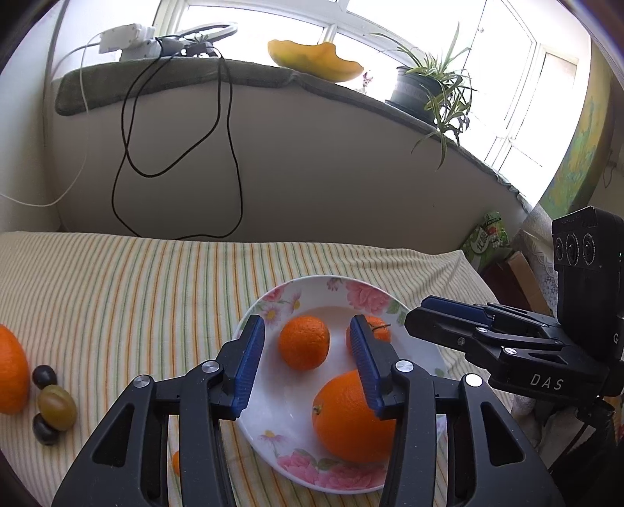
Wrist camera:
Between the spot at pixel (121,142) and the spot at pixel (105,314), the nearer to the camera turns out to be the spot at pixel (105,314).
In the depth comparison of the spot at pixel (301,105) and the spot at pixel (325,263), the closer one is the spot at pixel (325,263).
Of the pair the spot at pixel (419,347) and the spot at pixel (416,283), the one farther out is the spot at pixel (416,283).
